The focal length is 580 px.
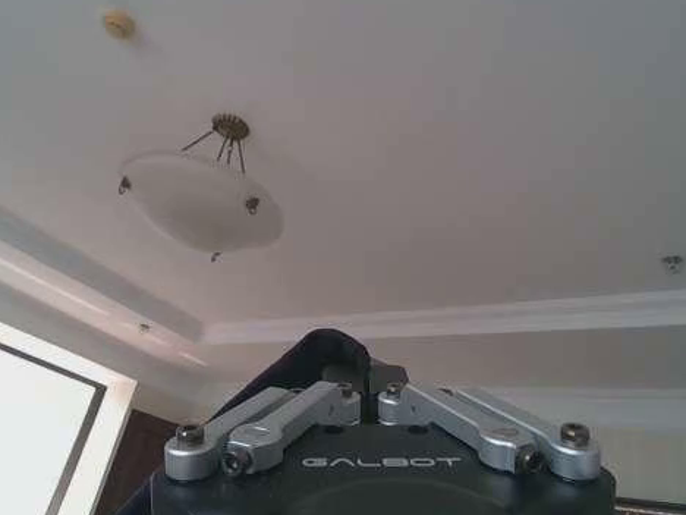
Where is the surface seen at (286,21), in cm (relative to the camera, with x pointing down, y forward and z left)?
(-70.1, 167.8, 16.8)

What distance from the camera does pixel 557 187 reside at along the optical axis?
6.857ft

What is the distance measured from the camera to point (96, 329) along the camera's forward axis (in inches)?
178.97

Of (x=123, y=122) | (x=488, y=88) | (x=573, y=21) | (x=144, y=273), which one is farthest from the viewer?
(x=144, y=273)

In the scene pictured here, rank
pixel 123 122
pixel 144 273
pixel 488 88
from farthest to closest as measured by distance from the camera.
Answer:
1. pixel 144 273
2. pixel 123 122
3. pixel 488 88

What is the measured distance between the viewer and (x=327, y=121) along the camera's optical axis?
202.7 cm

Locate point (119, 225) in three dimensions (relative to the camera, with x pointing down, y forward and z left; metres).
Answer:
(-0.176, 3.085, 1.214)

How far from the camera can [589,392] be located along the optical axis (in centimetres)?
354.4

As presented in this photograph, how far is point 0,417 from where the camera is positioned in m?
4.35

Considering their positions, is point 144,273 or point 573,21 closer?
point 573,21

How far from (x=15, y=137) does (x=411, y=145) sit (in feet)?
5.80

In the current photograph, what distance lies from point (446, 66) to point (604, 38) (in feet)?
1.42

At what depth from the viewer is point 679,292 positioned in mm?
2557

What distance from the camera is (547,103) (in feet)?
5.76

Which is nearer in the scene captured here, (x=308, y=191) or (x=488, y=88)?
(x=488, y=88)

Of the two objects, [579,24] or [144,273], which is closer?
[579,24]

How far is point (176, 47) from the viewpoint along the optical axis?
1.86m

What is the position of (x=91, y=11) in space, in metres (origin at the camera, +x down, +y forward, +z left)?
(-0.788, 1.787, 0.803)

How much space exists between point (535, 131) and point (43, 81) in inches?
71.37

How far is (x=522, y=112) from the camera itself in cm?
180.6

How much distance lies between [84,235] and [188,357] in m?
1.78

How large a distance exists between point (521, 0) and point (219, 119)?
1155 millimetres

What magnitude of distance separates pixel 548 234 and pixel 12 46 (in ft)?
7.09
